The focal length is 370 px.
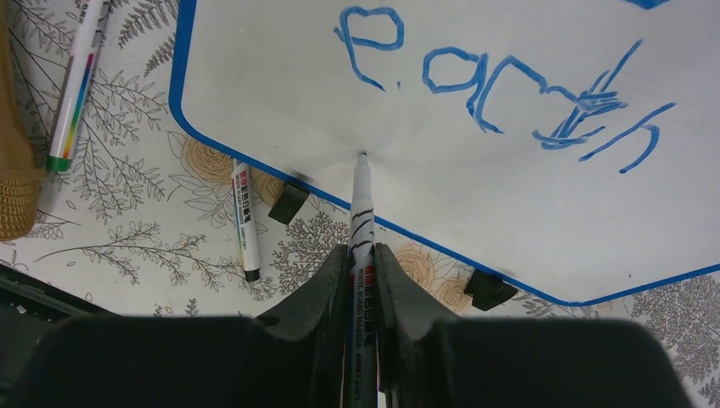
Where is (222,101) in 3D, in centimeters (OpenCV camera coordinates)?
(-6.6, -5.0, 17.1)

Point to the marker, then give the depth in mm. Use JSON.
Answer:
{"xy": [362, 200], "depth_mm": 154}

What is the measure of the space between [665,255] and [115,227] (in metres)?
0.314

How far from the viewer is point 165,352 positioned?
0.032 metres

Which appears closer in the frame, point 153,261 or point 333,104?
point 333,104

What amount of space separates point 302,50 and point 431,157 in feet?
0.250

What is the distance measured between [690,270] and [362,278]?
0.213 metres

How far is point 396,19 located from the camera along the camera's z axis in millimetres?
128

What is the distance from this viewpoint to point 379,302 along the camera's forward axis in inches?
3.80

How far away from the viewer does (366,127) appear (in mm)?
169

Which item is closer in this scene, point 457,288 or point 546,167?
point 546,167

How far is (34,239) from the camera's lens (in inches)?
7.83

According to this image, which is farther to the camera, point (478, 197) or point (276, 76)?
point (478, 197)

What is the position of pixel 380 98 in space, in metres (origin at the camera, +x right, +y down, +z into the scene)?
(0.007, -0.046, 0.155)

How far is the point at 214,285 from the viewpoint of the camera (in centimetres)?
22.6

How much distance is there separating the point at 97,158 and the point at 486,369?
0.235 m

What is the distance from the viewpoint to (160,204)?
0.212m

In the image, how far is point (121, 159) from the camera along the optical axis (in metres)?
0.204
